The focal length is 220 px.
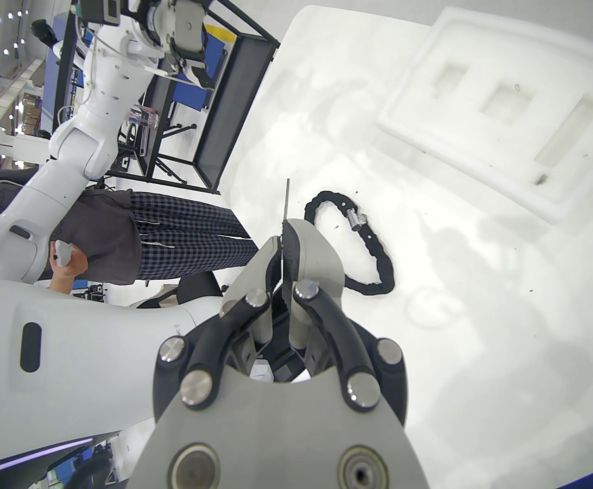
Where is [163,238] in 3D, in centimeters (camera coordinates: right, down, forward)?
(-47.1, 0.7, 84.1)

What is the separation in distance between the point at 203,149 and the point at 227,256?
31.49 inches

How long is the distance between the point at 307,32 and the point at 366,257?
1.935 feet

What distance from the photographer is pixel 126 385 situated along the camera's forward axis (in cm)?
34.8

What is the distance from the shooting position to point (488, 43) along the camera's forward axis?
0.275 metres

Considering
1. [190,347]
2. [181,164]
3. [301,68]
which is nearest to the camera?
[190,347]

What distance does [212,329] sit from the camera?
7.4 cm

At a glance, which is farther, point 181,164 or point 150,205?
point 181,164

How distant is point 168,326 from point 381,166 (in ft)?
1.733

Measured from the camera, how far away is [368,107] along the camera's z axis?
437 mm

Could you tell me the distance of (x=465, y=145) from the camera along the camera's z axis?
0.304 metres

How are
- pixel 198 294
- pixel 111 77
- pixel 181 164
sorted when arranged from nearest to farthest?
pixel 111 77, pixel 198 294, pixel 181 164

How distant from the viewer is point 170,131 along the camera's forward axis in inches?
104.86

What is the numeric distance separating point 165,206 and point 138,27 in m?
0.658

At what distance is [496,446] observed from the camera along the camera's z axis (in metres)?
0.286

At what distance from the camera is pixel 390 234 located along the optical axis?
40.7 centimetres

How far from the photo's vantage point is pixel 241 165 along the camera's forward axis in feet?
2.387

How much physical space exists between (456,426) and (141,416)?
1.727 ft

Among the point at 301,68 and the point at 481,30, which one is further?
the point at 301,68

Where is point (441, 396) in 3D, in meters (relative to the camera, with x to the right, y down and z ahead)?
(0.257, 0.265, 0.344)

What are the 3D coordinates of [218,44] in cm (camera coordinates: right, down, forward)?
(-57.9, -163.2, 180.0)

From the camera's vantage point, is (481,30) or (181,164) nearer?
(481,30)

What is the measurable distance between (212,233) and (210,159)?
0.557 metres
